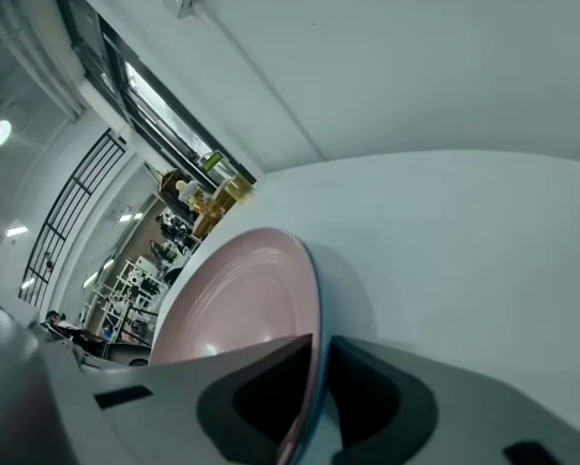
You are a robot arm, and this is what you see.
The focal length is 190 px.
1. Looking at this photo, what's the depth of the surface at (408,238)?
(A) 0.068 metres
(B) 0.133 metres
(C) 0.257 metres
(B) 0.133 metres
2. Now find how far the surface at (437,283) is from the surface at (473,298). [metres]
0.025 metres.
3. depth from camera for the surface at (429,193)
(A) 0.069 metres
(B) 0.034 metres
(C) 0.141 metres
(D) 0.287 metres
(C) 0.141 metres
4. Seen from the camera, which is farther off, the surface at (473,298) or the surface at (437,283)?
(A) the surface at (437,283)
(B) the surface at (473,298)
(A) the surface at (437,283)
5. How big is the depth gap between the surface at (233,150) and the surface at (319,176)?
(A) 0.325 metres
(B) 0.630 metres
(A) 0.325 metres
